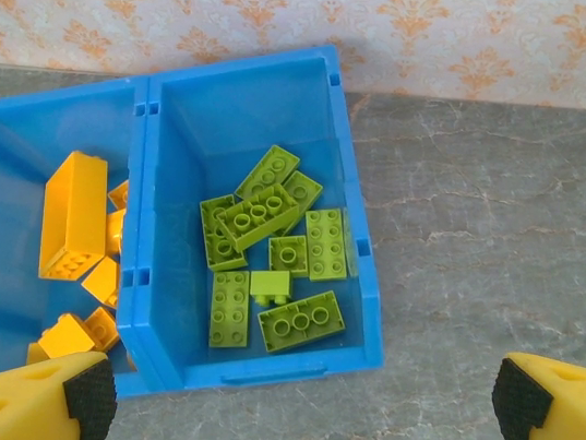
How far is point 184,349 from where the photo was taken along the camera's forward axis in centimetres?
31.2

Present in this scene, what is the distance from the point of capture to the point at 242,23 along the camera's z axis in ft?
1.35

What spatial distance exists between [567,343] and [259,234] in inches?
10.27

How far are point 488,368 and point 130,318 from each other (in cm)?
26.7

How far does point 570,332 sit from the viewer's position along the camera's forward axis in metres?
0.33

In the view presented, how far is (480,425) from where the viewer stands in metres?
0.32

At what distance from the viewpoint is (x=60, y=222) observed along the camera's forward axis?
0.41 metres

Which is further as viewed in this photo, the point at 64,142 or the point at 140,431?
the point at 64,142

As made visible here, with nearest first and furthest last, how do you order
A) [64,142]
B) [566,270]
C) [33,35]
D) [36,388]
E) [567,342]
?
[36,388] → [567,342] → [566,270] → [64,142] → [33,35]

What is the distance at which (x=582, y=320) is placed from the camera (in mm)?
335

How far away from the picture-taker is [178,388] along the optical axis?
0.30 m

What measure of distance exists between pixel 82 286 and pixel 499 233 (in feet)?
1.25

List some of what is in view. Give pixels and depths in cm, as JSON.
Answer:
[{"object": "blue bin", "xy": [145, 226], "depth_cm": 29.1}]

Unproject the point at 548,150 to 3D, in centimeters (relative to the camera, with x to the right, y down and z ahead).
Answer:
(24.4, -6.7, 39.7)

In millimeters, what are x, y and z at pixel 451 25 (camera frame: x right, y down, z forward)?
(138, -169, 363)

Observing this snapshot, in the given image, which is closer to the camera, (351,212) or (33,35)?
(351,212)

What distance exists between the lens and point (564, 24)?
33.8cm
